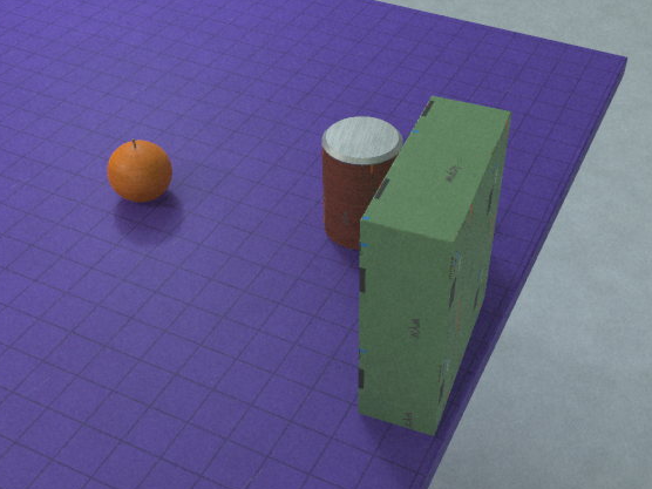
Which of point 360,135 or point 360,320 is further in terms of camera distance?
point 360,135

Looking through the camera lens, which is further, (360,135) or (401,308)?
(360,135)

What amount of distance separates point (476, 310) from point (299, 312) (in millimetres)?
157

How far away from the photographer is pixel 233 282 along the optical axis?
0.786 m

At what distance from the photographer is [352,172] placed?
0.749m

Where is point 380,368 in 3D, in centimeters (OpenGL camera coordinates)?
(4.0, -9.2, -62.5)

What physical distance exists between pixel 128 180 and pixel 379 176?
25.4 cm

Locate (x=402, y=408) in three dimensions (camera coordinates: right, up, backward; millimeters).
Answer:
(59, -126, -646)

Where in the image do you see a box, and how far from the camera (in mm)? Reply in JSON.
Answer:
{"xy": [428, 260], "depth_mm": 537}

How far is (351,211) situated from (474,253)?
186 millimetres

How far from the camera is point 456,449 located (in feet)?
4.766

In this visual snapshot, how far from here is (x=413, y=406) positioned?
63.9cm

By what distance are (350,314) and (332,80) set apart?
40.0 centimetres

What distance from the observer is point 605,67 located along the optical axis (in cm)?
106.5

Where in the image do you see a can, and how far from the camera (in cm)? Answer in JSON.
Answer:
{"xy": [354, 172], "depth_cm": 74.8}

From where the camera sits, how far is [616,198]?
1.955m

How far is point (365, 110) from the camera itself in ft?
3.273

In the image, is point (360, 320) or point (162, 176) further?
point (162, 176)

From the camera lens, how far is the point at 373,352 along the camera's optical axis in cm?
61.6
